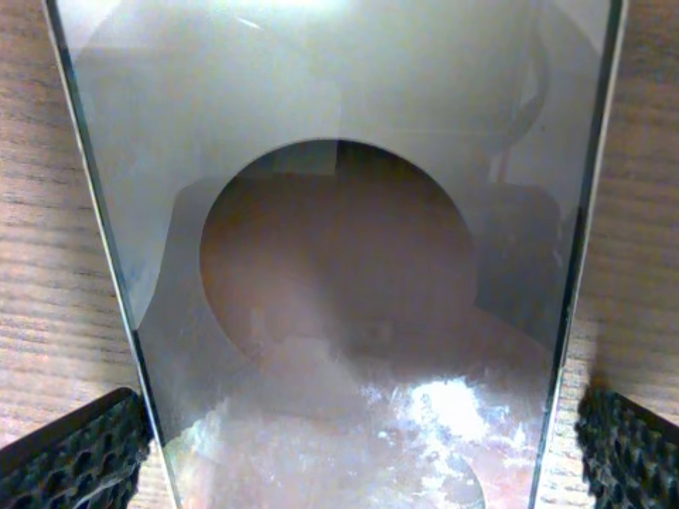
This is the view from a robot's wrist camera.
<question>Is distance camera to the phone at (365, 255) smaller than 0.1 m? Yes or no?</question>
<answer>yes</answer>
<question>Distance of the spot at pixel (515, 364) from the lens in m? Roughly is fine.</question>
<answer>0.09 m</answer>
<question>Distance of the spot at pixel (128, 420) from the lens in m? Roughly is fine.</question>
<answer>0.09 m</answer>
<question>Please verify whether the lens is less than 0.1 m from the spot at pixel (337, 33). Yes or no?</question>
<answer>yes</answer>
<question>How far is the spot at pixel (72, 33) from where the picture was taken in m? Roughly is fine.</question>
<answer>0.07 m</answer>
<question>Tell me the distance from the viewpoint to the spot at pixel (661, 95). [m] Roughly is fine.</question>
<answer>0.07 m</answer>
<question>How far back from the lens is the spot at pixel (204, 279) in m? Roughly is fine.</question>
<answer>0.08 m</answer>
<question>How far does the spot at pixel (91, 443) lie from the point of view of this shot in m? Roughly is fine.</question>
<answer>0.08 m</answer>
